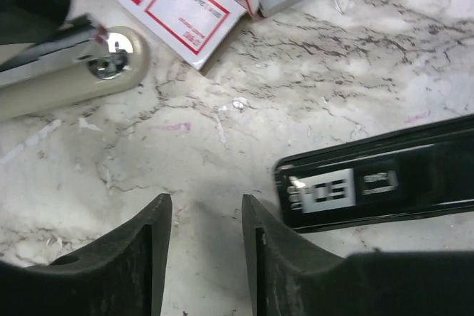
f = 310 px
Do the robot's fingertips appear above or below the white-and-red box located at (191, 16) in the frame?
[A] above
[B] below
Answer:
[B] below
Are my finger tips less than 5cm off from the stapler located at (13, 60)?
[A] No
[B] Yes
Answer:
[A] No
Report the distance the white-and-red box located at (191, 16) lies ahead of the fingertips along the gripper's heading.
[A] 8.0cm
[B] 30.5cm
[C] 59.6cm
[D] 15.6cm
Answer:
[A] 8.0cm
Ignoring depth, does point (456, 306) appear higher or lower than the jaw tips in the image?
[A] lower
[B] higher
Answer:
[A] lower
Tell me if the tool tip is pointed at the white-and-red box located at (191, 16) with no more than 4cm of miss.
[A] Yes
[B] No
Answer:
[B] No
